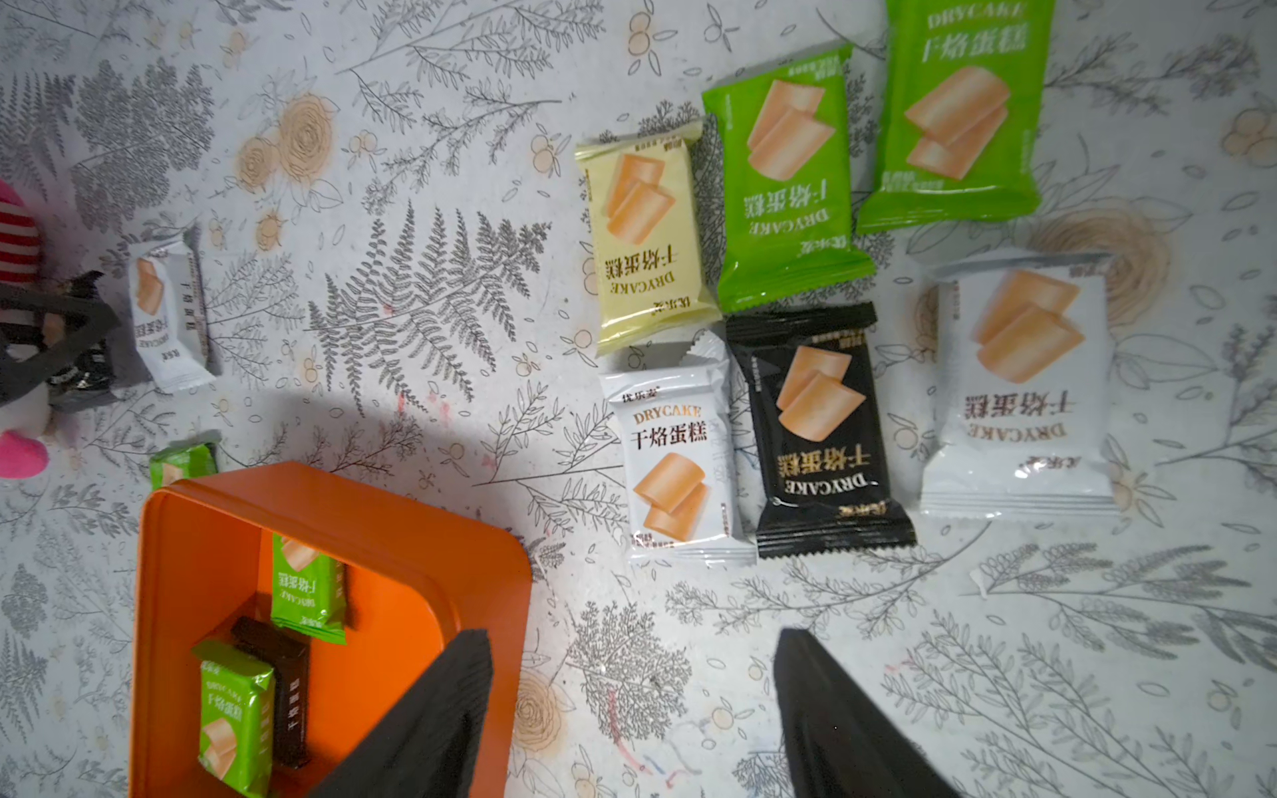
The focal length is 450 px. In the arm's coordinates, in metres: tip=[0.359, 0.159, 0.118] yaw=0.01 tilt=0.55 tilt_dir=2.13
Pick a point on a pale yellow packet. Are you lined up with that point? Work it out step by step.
Pale yellow packet: at (645, 234)
Where the gripper would land: (701, 535)
Error right in the picture ≈ -0.022 m
Error up in the picture ≈ 0.112 m
Picture right, in the arm's axes = (cos(yaw), sin(yaw)) = (cos(0.01), sin(0.01)) = (1.000, 0.010)
Picture up, in the arm's axes = (-sin(yaw), cos(yaw)) = (-0.010, 1.000)
Move = error right * picture right + error up * picture up = -0.022 * (1.000, 0.010) + 0.112 * (-0.010, 1.000) = (-0.023, 0.112) m
Goal = tip + move = (0.359, 0.159) + (-0.023, 0.112) = (0.336, 0.271) m
Distance to move = sqrt((-0.023)^2 + 0.112^2) = 0.114 m
Lined up (within 0.02 m)? 0.114 >= 0.02, so no
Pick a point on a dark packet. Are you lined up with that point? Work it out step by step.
Dark packet: at (285, 683)
Where the gripper would land: (701, 535)
Error right in the picture ≈ -0.231 m
Error up in the picture ≈ -0.098 m
Picture right, in the arm's axes = (cos(yaw), sin(yaw)) = (cos(0.01), sin(0.01)) = (1.000, 0.010)
Picture up, in the arm's axes = (-sin(yaw), cos(yaw)) = (-0.010, 1.000)
Move = error right * picture right + error up * picture up = -0.231 * (1.000, 0.010) + (-0.098) * (-0.010, 1.000) = (-0.230, -0.100) m
Goal = tip + move = (0.359, 0.159) + (-0.230, -0.100) = (0.129, 0.059) m
Distance to move = sqrt((-0.230)^2 + (-0.100)^2) = 0.251 m
Lined up (within 0.02 m)? 0.251 >= 0.02, so no
